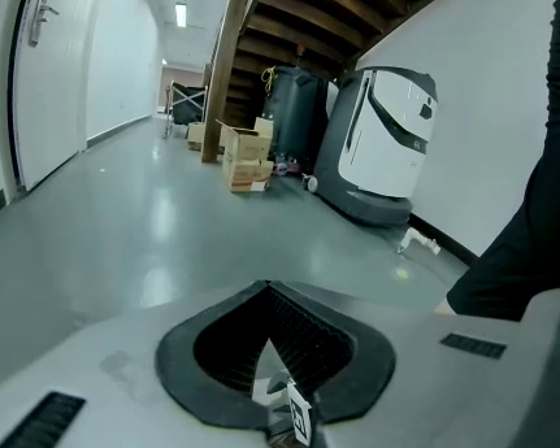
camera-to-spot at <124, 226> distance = 72.4cm
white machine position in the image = <385, 142>
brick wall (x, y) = not in the image
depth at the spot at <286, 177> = 190.8cm
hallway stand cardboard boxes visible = true
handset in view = false
